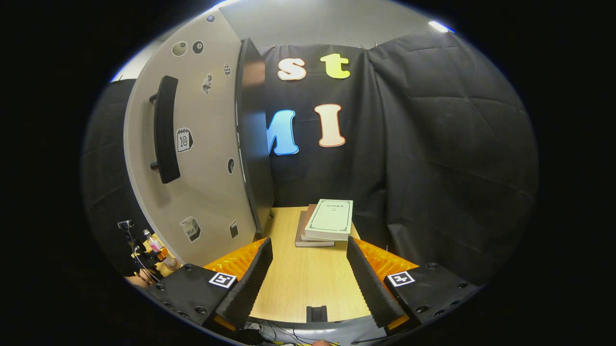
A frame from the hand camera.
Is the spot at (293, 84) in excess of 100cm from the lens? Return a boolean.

False

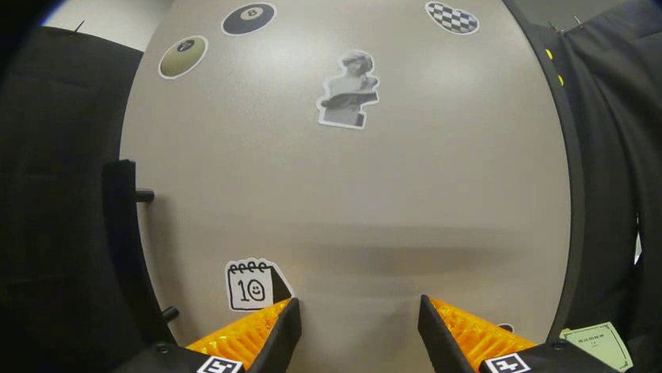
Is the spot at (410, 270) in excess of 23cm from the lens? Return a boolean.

False

